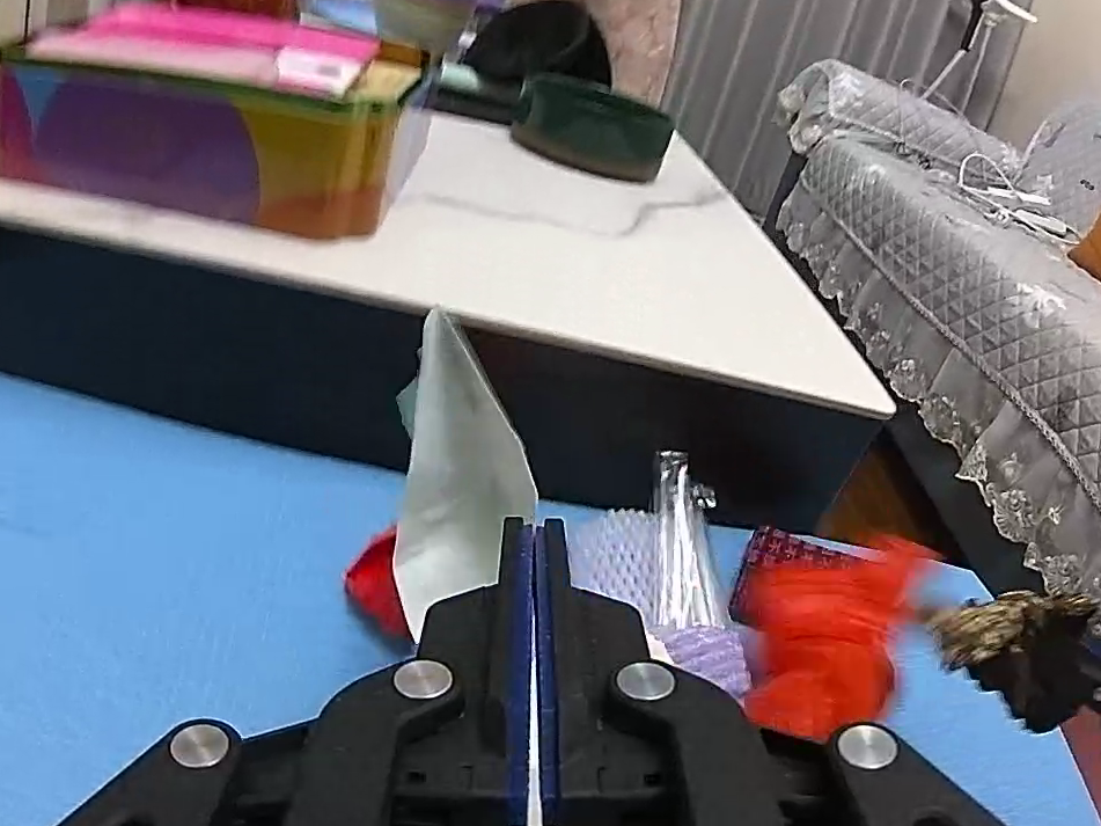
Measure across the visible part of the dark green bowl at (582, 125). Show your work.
Actual size ~ 13.4 cm
Opposite edges: (520, 104), (665, 152)
Size in the image = sqrt((665 - 520)**2 + (152 - 104)**2) = 153 px
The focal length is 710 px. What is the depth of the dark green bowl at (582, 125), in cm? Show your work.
Distance = focal length * actual size / size in the image = 710 * 13.4 / 153 = 62.2 cm
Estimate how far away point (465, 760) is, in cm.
6.9
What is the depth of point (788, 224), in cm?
160.9
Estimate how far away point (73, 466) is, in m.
0.293
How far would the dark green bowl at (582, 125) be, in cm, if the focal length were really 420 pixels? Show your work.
Distance = focal length * actual size / size in the image = 420 * 13.4 / 153 = 36.8 cm
